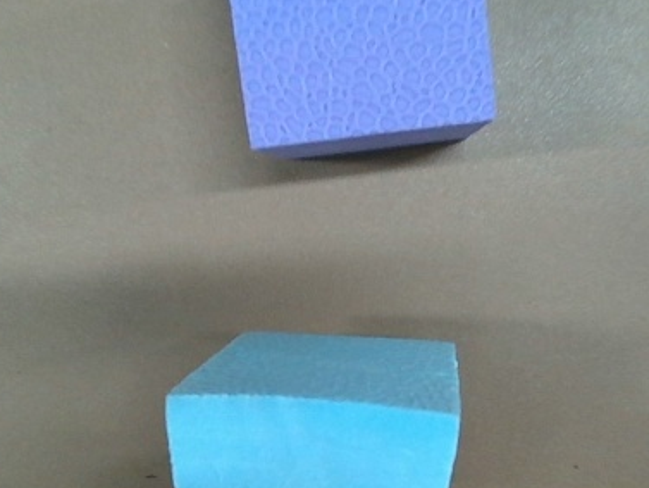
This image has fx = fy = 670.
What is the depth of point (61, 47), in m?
0.206
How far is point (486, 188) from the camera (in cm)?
21.0
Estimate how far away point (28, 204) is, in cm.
21.6
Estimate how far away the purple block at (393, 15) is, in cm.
14.6
